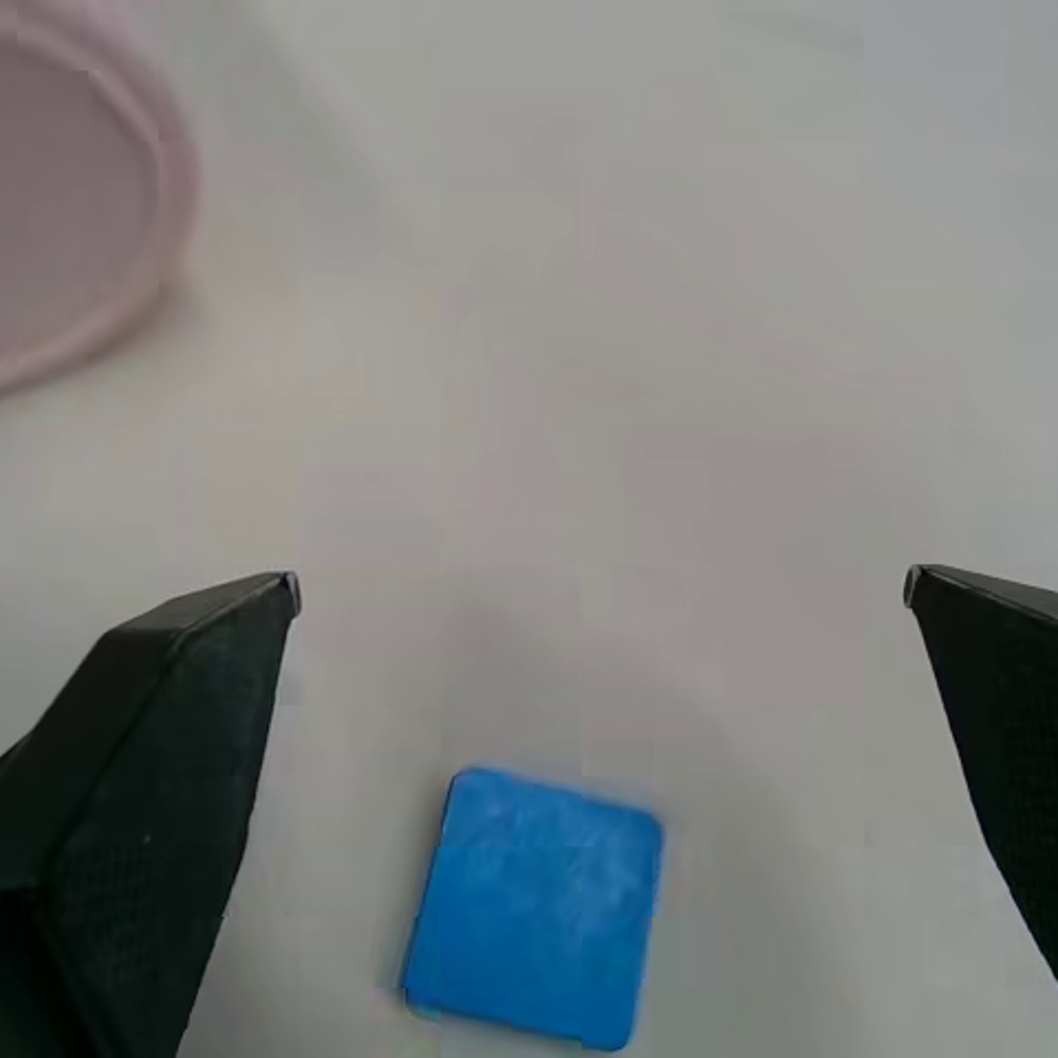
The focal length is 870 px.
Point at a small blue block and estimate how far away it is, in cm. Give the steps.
Position in the image: (532, 904)
Edge pixels: (425, 882), (651, 933)
Apparent size = sqrt((651 - 425)^2 + (933 - 882)^2) = 232 px
Real size ≈ 2.9 cm
Distance = focal length * real size / apparent size = 870 * 2.9 / 232 = 10.9 cm
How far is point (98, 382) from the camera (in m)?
0.137
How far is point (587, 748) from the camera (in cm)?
12.7
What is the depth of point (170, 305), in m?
0.142
